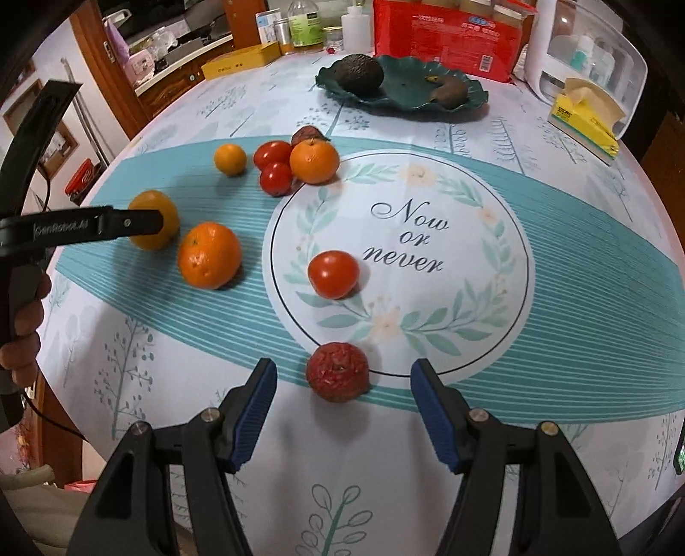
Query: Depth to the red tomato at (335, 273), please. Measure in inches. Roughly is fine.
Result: 6 in
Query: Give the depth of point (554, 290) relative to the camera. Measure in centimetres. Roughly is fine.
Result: 15 cm
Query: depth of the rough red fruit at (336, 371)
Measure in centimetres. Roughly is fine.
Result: 12 cm
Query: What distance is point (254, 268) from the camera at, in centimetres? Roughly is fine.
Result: 17 cm
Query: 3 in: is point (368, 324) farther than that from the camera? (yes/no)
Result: yes
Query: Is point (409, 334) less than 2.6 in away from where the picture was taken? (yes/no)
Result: no
